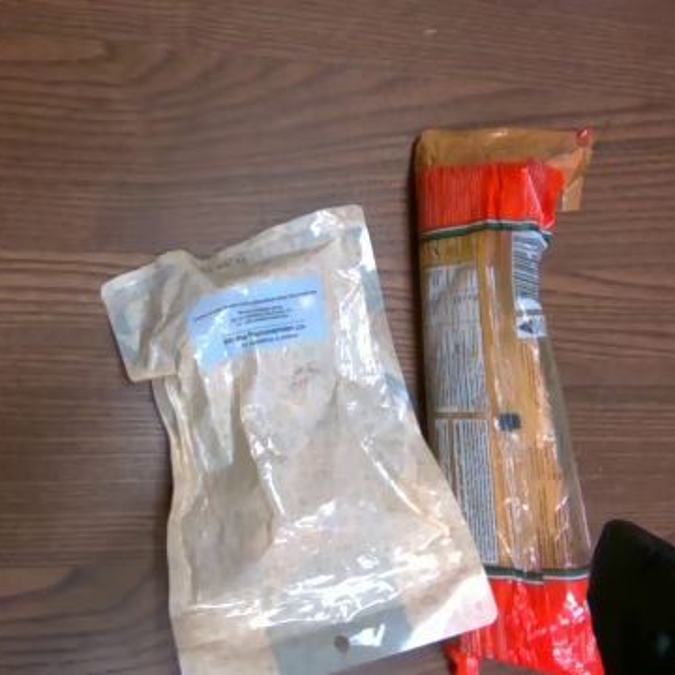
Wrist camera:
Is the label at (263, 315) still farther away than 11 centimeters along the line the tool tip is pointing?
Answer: yes
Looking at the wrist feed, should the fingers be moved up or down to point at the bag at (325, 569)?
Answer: down
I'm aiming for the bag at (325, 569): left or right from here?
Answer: right
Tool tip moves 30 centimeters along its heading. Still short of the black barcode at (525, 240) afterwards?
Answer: no
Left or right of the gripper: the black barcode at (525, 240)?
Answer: right
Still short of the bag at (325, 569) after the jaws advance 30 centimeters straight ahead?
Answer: no
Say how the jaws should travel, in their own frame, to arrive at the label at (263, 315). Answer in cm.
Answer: 0.2 centimeters right; 5.2 centimeters down; 21.0 centimeters forward
